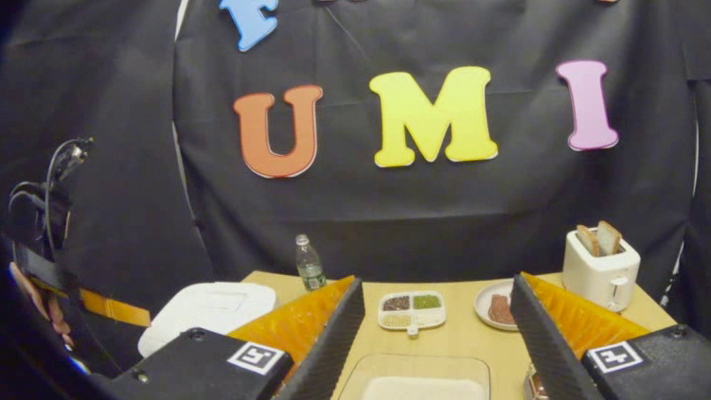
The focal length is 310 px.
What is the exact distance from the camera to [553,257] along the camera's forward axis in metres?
0.81

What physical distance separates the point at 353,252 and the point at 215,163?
1.875ft

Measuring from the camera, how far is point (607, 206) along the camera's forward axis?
72.6 centimetres

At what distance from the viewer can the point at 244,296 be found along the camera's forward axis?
0.53 m

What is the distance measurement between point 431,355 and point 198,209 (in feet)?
2.93

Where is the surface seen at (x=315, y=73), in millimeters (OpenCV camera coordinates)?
(-143, -434, 868)

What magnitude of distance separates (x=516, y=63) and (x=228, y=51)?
95.6cm

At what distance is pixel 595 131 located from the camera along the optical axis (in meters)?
0.68

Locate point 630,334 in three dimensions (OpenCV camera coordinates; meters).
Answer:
(0.085, 0.058, 0.061)

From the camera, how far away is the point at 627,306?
17.56 inches

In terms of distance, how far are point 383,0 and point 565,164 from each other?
32.40 inches

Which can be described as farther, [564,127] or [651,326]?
[564,127]

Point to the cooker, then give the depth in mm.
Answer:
(205, 308), 488 mm

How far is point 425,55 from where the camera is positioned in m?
0.79

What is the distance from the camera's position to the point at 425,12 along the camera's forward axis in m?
0.75

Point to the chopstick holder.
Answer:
[535,391]

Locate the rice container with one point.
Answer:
[418,395]

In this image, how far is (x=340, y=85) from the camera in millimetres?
862

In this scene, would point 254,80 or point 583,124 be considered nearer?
point 583,124
